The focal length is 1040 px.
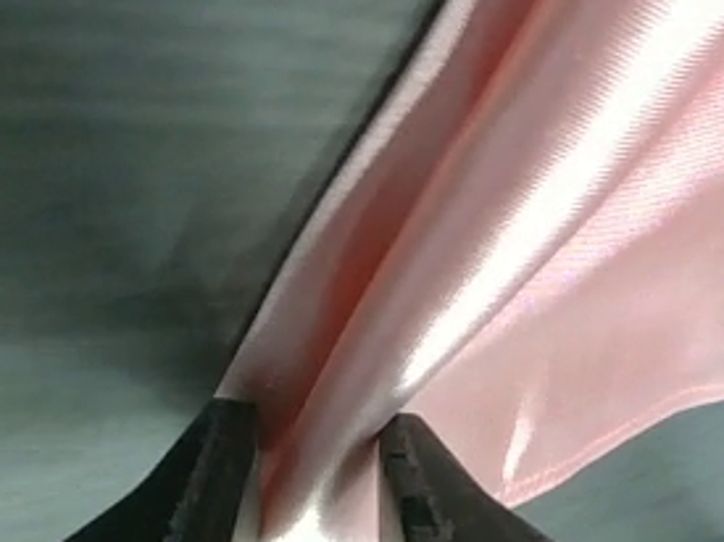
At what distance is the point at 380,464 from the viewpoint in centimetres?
11.3

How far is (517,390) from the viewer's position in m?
0.20

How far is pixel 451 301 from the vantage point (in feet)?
0.45

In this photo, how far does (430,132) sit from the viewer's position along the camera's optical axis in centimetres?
12.4

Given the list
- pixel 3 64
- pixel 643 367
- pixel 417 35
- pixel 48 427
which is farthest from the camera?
pixel 643 367

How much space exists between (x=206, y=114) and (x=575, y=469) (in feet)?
0.60

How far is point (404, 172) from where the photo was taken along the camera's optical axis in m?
0.13

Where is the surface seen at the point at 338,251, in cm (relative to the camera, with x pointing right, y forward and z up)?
(-0.3, 13.2, 0.2)

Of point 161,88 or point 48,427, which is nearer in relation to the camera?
point 161,88

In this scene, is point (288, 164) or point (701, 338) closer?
point (288, 164)

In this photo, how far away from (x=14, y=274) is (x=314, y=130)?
0.04 m

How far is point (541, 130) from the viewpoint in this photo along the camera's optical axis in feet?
0.40

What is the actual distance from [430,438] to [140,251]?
0.04 meters

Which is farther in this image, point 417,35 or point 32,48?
point 417,35

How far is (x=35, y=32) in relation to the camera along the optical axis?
0.09 meters

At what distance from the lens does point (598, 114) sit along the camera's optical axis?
12.4 centimetres

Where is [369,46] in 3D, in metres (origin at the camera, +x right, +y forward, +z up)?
(0.001, 0.111, 0.024)

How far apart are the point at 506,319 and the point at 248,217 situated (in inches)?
2.34

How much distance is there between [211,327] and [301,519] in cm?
4.0

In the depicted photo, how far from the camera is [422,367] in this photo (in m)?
0.15

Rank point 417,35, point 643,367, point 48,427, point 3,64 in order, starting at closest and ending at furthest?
point 3,64 → point 417,35 → point 48,427 → point 643,367

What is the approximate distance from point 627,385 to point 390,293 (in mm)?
123

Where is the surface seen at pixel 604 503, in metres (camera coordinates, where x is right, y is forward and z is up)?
(0.078, 0.335, -0.075)
